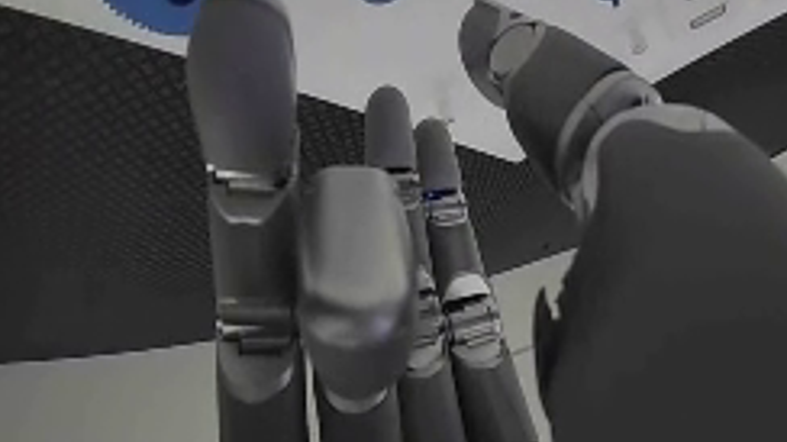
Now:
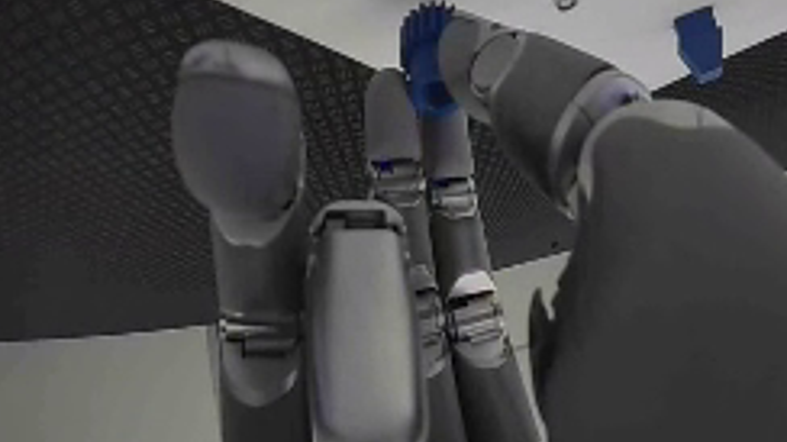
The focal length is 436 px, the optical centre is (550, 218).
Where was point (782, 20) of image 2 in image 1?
[677, 63]
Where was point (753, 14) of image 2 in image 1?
[650, 64]
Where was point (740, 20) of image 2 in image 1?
[641, 70]
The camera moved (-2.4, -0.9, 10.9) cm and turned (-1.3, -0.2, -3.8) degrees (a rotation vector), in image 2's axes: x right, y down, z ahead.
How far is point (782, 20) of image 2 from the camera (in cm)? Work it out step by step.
Same point in image 1: (677, 63)
Lens distortion: too large to triangulate
Depth ≈ 22.0 cm
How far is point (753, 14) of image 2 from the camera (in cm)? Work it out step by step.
Same point in image 1: (650, 64)
Lens distortion: too large to triangulate
Depth ≈ 20.7 cm
